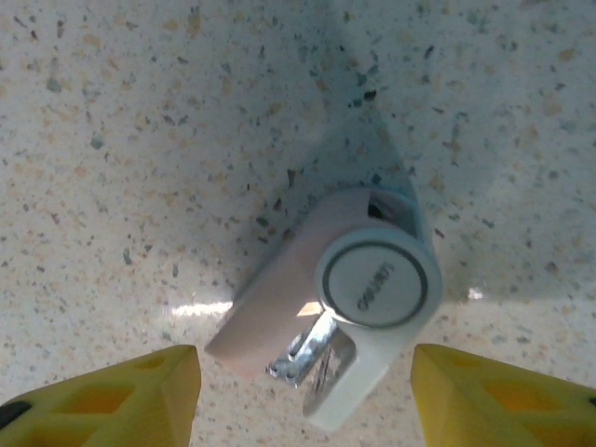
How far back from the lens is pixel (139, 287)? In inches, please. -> 4.7 in
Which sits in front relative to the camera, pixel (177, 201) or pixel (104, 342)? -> Pixel (177, 201)
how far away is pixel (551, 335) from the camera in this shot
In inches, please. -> 4.1 in
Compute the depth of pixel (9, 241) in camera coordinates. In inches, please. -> 4.8 in
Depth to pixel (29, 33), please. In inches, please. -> 3.6 in
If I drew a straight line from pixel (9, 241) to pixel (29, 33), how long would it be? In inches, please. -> 2.7 in
